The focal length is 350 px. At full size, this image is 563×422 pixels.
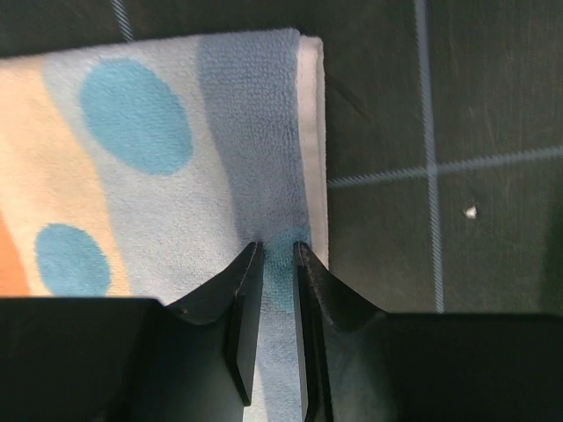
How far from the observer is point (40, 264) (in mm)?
181

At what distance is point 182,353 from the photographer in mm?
46

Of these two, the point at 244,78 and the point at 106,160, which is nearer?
the point at 244,78

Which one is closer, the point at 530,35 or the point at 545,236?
the point at 530,35

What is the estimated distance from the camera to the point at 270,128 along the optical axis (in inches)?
5.00

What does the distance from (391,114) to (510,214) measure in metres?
0.059

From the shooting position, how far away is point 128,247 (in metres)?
0.165

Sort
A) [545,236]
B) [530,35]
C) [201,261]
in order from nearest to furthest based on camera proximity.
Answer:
1. [530,35]
2. [545,236]
3. [201,261]

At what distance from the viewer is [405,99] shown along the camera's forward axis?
0.121m

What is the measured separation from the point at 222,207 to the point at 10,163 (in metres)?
0.103

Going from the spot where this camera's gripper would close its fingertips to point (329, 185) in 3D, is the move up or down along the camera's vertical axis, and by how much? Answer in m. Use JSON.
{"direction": "up", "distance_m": 0.028}

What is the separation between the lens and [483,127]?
119 millimetres

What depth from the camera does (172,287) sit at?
6.62 inches

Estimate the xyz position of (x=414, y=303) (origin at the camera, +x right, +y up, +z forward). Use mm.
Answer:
(59, -41, 152)

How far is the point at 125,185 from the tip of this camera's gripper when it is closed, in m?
0.073

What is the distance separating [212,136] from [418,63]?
0.257 ft

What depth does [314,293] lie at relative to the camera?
9.0 centimetres

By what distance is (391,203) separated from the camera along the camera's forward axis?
0.137m

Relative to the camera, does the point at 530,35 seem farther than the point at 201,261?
No

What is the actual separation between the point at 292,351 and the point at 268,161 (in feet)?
0.311

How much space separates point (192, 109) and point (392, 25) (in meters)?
0.076

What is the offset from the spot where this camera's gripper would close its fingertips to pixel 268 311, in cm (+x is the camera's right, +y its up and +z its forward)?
(-0.4, -2.9, 1.1)

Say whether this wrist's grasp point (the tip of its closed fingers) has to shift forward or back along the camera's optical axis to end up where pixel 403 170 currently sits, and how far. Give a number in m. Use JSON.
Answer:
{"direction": "back", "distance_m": 0.019}

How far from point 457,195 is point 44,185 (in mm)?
181

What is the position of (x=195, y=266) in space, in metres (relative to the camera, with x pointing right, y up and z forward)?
(-0.041, -0.026, 0.161)

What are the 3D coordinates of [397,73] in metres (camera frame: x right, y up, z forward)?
(0.039, 0.047, 0.118)

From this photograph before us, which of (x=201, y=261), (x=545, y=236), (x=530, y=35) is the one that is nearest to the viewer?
(x=530, y=35)
